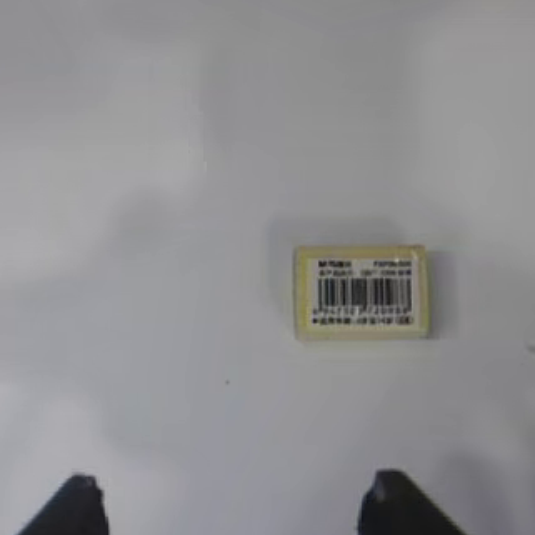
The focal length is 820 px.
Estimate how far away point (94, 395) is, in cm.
20.8
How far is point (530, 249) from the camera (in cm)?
21.1
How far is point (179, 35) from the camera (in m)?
0.223
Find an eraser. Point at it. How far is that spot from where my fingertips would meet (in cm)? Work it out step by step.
Where the fingertips would meet: at (227, 497), depth: about 12.1 cm
Eraser: at (355, 290), depth: about 20.0 cm
Ahead = object depth - fingertip depth = 20.0 - 12.1 = 7.9 cm
Right of the fingertips: about 3.1 cm
Down from the fingertips: about -3.4 cm
Distance = sqrt(ahead^2 + right^2 + down^2) = sqrt(7.9^2 + 3.1^2 + (-3.4)^2) = 9.1 cm
